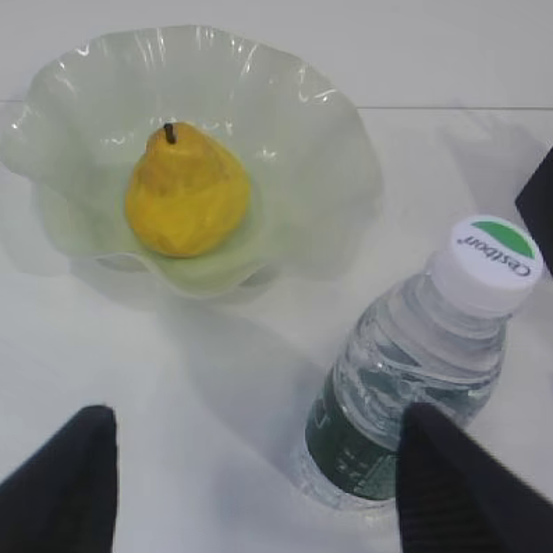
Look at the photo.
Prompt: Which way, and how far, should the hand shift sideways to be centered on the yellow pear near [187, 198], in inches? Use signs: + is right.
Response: -1.4

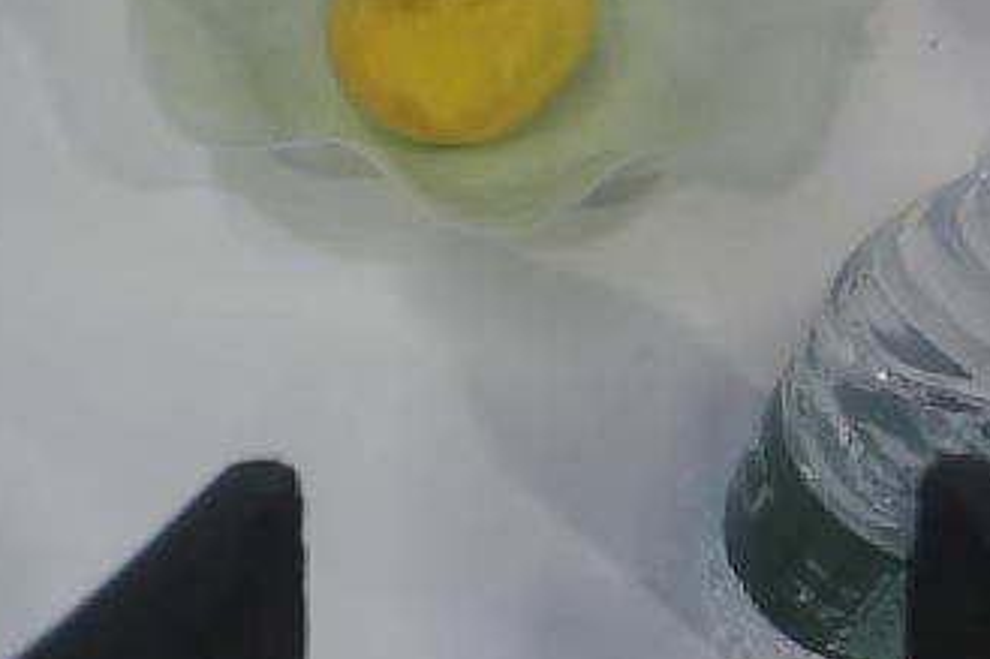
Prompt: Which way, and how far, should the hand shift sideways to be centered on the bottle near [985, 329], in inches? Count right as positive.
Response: 2.4

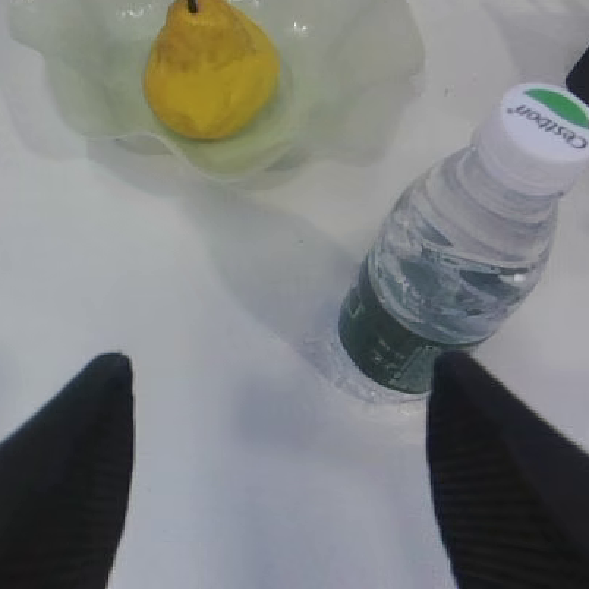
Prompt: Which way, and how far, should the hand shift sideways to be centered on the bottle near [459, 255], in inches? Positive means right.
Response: 2.4

